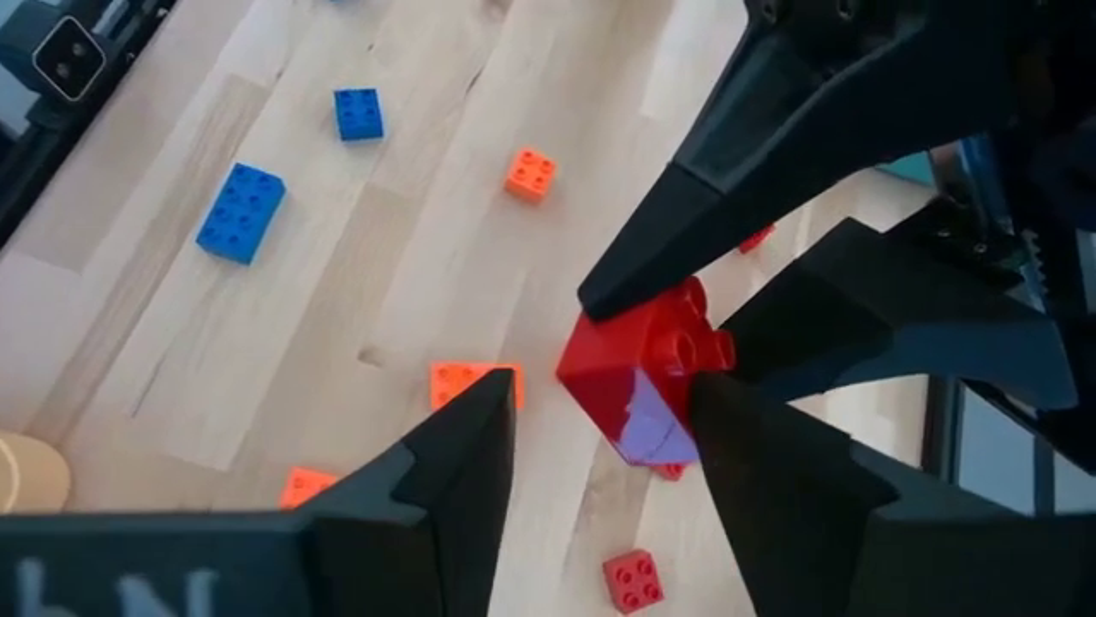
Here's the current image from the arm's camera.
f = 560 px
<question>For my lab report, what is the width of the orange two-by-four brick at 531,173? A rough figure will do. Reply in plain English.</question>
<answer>Measured across, the orange two-by-four brick at 531,173 comes to 0.03 m.</answer>
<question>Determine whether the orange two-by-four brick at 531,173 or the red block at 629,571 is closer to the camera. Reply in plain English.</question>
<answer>From the camera's viewpoint, the closer of the orange two-by-four brick at 531,173 and the red block at 629,571 is the red block.</answer>
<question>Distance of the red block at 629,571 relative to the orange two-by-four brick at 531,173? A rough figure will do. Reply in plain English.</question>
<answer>The Euclidean distance from the orange two-by-four brick at 531,173 to the red block at 629,571 measures 0.31 m.</answer>
